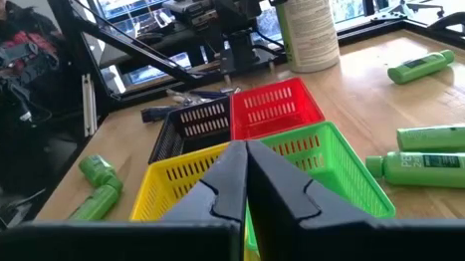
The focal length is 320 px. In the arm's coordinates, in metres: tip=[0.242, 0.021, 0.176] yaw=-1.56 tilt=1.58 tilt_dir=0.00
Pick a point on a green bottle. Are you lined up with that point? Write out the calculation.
Green bottle: pixel (429, 169)
Going straight down, the gripper lands: below the image
Gap right in the image ≈ 0.145 m
Gap up in the image ≈ 0.164 m
Image right, in the arm's axes = (cos(yaw), sin(yaw)) = (cos(-1.56), sin(-1.56)) = (0.011, -1.000)
Image up, in the arm's axes = (-sin(yaw), cos(yaw)) = (1.000, 0.011)
Move = gap right × image right + gap up × image up = 0.145 × (0.011, -1.000) + 0.164 × (1.000, 0.011) = (0.166, -0.143) m
Target = tip + move = (0.242, 0.021) + (0.166, -0.143) = (0.408, -0.122) m
Distance to move = √(0.166² + (-0.143)²) = 0.219 m
Lined up (within 0.02 m)? 0.219 ≥ 0.02, so no
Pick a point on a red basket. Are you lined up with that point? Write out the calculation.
Red basket: pixel (275, 109)
Going straight down, the gripper lands: below the image
Gap right in the image ≈ 0.033 m
Gap up in the image ≈ 0.384 m
Image right, in the arm's axes = (cos(yaw), sin(yaw)) = (cos(-1.56), sin(-1.56)) = (0.011, -1.000)
Image up, in the arm's axes = (-sin(yaw), cos(yaw)) = (1.000, 0.011)
Move = gap right × image right + gap up × image up = 0.033 × (0.011, -1.000) + 0.384 × (1.000, 0.011) = (0.384, -0.029) m
Target = tip + move = (0.242, 0.021) + (0.384, -0.029) = (0.626, -0.008) m
Distance to move = √(0.384² + (-0.029)²) = 0.385 m
Lined up (within 0.02 m)? 0.385 ≥ 0.02, so no
